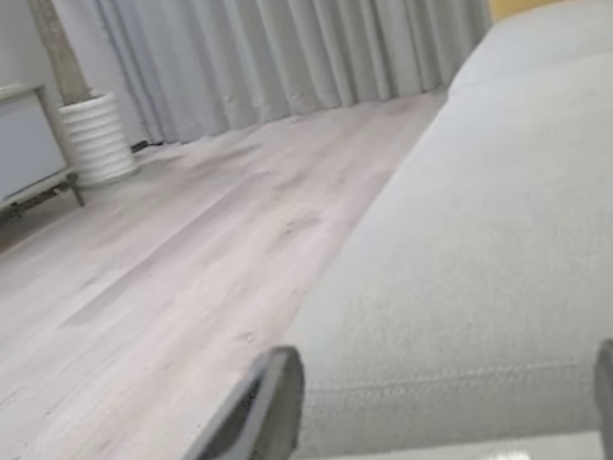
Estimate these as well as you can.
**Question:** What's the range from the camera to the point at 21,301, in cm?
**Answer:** I'd estimate 217.4 cm.

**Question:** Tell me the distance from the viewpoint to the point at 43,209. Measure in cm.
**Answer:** Maybe 335.7 cm.

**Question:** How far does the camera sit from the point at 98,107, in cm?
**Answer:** Maybe 335.2 cm.

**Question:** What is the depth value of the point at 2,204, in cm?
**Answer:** Approximately 278.8 cm.

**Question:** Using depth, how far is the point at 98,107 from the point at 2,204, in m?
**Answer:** 0.730 m

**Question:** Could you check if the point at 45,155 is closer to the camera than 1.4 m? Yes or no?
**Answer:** No.

